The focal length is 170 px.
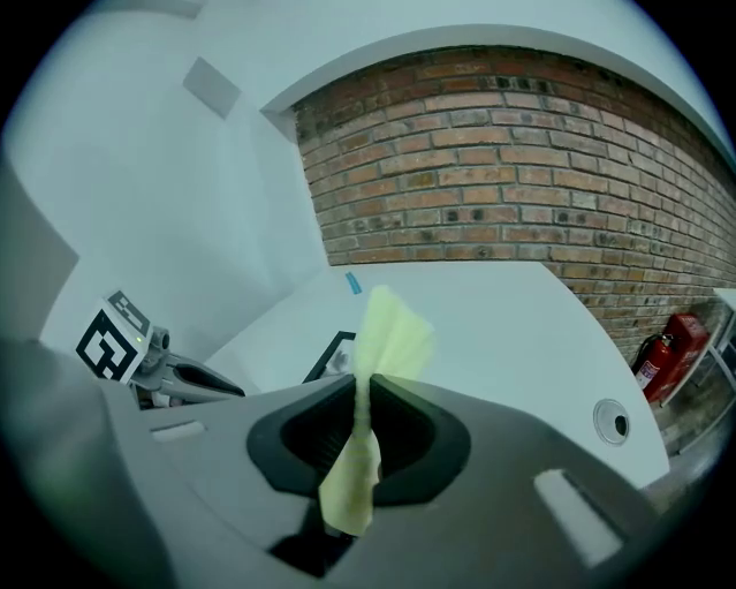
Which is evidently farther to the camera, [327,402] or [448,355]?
[448,355]

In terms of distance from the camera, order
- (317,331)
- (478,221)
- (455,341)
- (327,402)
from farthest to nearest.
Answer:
(478,221) > (317,331) > (455,341) > (327,402)

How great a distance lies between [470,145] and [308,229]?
62.3 centimetres

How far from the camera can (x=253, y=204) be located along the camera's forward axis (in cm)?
43.4

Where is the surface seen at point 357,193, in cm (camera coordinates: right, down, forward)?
(-3.6, -35.5, 55.1)

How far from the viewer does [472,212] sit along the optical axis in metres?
0.451

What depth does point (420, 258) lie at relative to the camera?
1.922 feet

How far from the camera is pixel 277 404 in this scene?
0.063m

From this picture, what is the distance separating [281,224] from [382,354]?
0.586 m

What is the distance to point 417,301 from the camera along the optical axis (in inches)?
14.89

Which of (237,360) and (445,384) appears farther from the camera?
(237,360)

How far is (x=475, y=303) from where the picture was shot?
0.325 m

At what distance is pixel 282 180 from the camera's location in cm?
50.5

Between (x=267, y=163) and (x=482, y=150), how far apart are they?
0.667m

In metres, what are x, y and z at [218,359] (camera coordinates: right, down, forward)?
(-0.342, 0.150, 0.309)

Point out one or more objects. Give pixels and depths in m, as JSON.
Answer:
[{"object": "pale yellow cloth", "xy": [385, 332], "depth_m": 0.121}]

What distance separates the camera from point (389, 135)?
1.372 feet

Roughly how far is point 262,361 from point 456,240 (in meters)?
0.619
